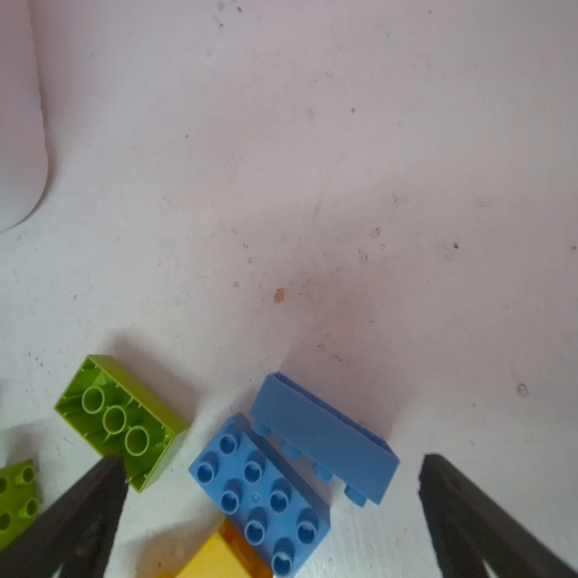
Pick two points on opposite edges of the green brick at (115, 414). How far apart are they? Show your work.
Actual size ≈ 6.6 cm
Opposite edges: (74, 377), (167, 461)
Apparent size = √((167 − 74)² + (461 − 377)²) = 125 px
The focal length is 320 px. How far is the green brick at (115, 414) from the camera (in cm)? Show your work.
Distance from the camera = focal length × actual size ÷ apparent size = 320 × 6.6 ÷ 125 = 16.9 cm
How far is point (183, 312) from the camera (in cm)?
19.2
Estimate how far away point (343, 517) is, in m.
0.16
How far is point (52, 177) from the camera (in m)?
0.23
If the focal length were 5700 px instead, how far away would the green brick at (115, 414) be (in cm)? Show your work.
Distance from the camera = focal length × actual size ÷ apparent size = 5700 × 6.6 ÷ 125 = 301.0 cm
